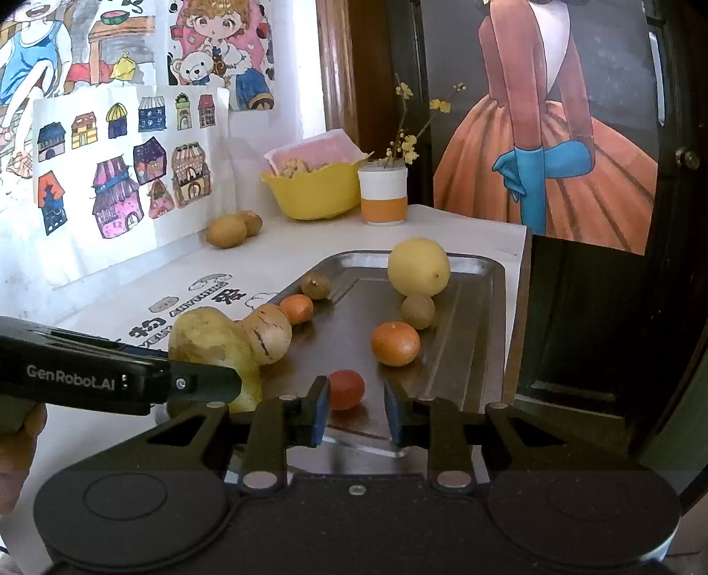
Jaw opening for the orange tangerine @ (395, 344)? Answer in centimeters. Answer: Maybe 3.2 centimeters.
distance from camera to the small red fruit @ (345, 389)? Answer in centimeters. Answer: 17.2 centimeters or so.
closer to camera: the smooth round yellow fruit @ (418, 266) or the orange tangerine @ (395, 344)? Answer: The orange tangerine.
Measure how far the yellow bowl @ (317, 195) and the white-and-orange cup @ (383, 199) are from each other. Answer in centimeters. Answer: That's roughly 11.3 centimeters.
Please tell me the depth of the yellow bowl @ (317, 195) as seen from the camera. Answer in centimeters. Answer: The yellow bowl @ (317, 195) sits about 53.7 centimeters away.
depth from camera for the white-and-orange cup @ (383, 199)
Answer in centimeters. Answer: Estimated at 51.5 centimeters.
